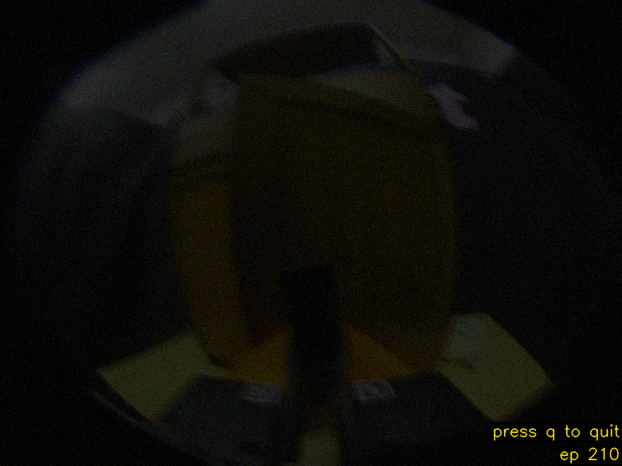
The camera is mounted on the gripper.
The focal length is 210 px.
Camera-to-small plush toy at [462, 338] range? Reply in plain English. As far as I can tell, the small plush toy at [462, 338] is 375 mm from the camera.
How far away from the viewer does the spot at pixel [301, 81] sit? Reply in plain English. The spot at pixel [301, 81] appears at a camera distance of 152 mm.
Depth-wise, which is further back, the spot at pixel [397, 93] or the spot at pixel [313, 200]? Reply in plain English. Between the spot at pixel [313, 200] and the spot at pixel [397, 93], the one that lies farther from the camera is the spot at pixel [397, 93].
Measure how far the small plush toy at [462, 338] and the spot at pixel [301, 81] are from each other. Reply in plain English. The small plush toy at [462, 338] and the spot at pixel [301, 81] sit about 677 mm from each other.
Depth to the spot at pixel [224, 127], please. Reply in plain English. Seen from the camera, the spot at pixel [224, 127] lies at a depth of 346 mm.
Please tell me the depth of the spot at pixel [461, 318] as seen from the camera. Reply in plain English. Relative to the camera, the spot at pixel [461, 318] sits at a depth of 476 mm.
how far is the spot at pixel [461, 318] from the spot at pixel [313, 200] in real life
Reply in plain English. The vector from the spot at pixel [313, 200] to the spot at pixel [461, 318] has a length of 659 mm.
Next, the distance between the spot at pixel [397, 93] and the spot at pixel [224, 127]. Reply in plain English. In the real scene, the spot at pixel [397, 93] and the spot at pixel [224, 127] are separated by 332 mm, point to point.
